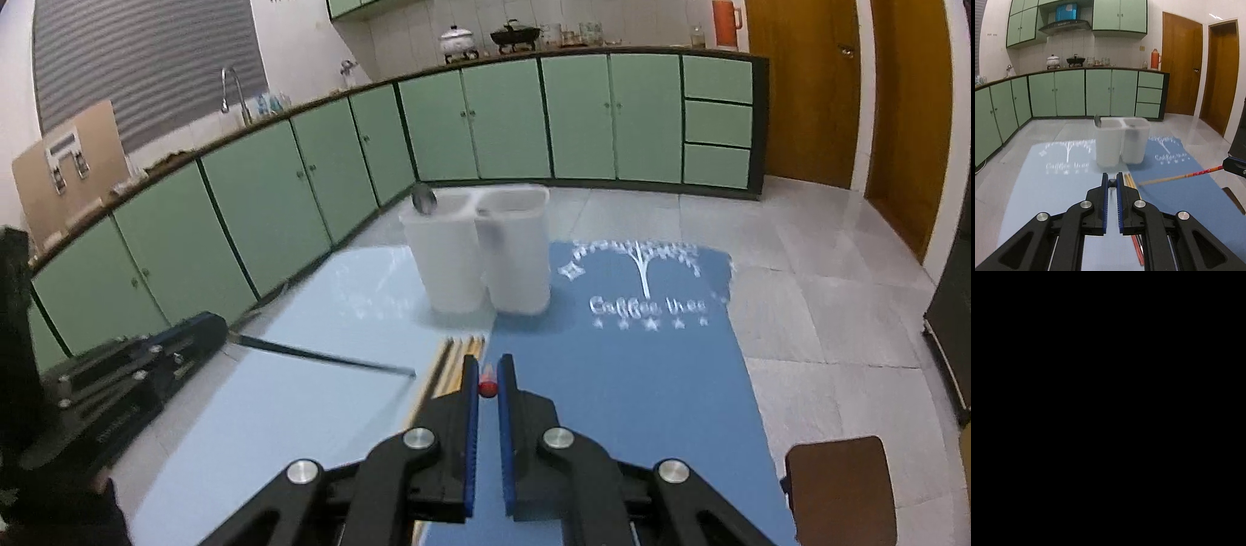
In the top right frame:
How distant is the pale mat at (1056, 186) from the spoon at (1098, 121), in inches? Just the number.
8.1
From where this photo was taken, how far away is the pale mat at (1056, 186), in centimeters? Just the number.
32.0
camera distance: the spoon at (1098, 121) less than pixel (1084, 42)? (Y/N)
Y
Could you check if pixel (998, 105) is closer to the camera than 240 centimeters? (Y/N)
Y
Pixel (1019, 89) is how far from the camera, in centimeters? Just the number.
161.6
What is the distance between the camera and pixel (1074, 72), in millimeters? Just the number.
1792
